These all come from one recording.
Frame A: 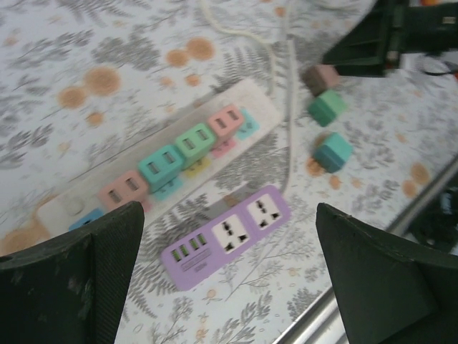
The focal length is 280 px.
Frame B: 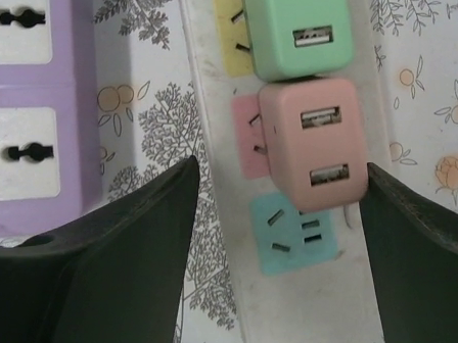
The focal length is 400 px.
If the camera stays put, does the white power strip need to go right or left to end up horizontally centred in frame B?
left
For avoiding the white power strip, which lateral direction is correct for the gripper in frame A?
right
